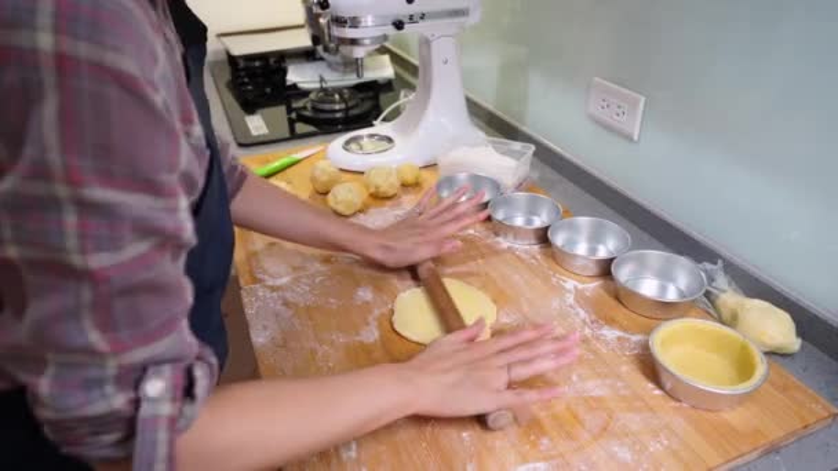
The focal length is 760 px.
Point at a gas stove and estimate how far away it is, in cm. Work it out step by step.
Location: (291, 103)
Opposite edges: (219, 94), (394, 102)
Span in the image = √((394 − 219)² + (102 − 94)²) = 175 px
Actual span ≈ 34.3 cm
Distance = focal length × actual span ÷ span in the image = 760 × 34.3 ÷ 175 = 149.0 cm
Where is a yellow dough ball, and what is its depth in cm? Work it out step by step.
Location: (760, 322)
Opposite edges: (717, 298), (800, 346)
Span in the image = √((800 − 717)² + (346 − 298)²) = 96 px
Actual span ≈ 10.3 cm
Distance = focal length × actual span ÷ span in the image = 760 × 10.3 ÷ 96 = 81.5 cm
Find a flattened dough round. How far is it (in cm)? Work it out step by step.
Location: (426, 317)
Opposite edges: (393, 318), (494, 303)
Span in the image = √((494 − 393)² + (318 − 303)²) = 102 px
Actual span ≈ 11.6 cm
Distance = focal length × actual span ÷ span in the image = 760 × 11.6 ÷ 102 = 86.4 cm
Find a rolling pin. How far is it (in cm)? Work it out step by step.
Location: (459, 324)
Opposite edges: (421, 263), (510, 424)
Span in the image = √((510 − 421)² + (424 − 263)²) = 184 px
Actual span ≈ 20.2 cm
Distance = focal length × actual span ÷ span in the image = 760 × 20.2 ÷ 184 = 83.4 cm
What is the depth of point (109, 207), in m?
0.490
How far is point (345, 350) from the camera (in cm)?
82.0
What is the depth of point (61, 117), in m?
0.470
